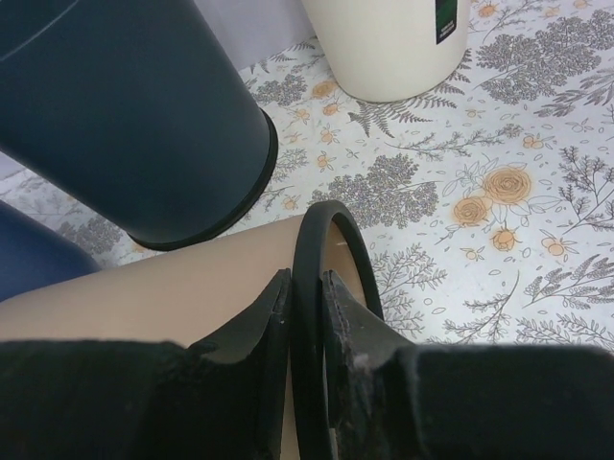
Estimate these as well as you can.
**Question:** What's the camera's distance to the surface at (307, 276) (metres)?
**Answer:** around 0.139 m

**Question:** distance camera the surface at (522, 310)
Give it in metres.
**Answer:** around 0.289 m

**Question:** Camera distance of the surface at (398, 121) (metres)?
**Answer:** around 0.415 m

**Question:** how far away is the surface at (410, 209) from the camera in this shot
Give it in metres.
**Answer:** around 0.361 m

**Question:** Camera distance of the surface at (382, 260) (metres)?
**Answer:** around 0.347 m

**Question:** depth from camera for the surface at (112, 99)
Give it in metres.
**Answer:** around 0.274 m

